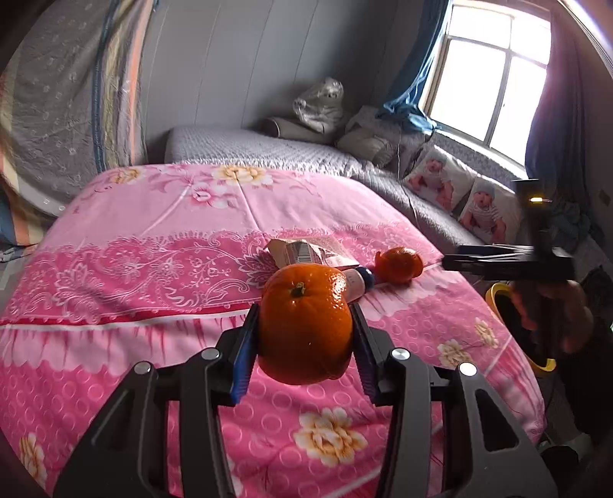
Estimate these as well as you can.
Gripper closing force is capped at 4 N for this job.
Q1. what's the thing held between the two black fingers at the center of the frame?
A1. It's a round orange fruit, like a mandarin or orange.

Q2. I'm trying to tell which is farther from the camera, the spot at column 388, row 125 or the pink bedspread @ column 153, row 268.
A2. the spot at column 388, row 125

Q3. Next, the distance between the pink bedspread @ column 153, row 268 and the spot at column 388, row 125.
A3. 1954 mm

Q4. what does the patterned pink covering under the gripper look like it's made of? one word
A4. Fabric

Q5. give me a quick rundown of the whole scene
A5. A black two-finger gripper is holding an orange fruit above a surface covered in pink floral cloth, with a small box and another orange-red round item behind it. On the right, a hand holds a second black gripper-like device. Grey seating with cushions runs along the back and right side, near a bright window with dark blue curtains.

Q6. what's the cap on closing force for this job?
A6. The closing force is capped at 4 N.

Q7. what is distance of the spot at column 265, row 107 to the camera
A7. 1709 mm

